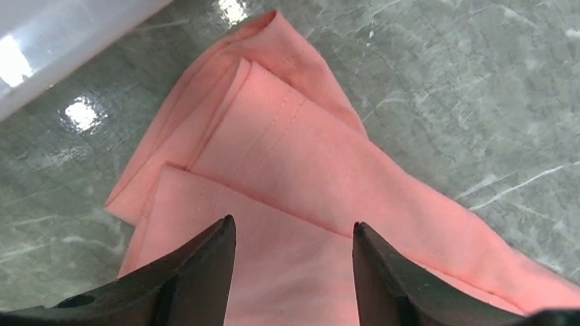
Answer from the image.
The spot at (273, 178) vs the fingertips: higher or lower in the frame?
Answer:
higher
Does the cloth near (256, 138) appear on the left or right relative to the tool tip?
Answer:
left
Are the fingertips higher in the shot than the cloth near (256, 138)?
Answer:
no
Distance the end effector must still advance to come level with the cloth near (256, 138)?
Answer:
around 1.5 in
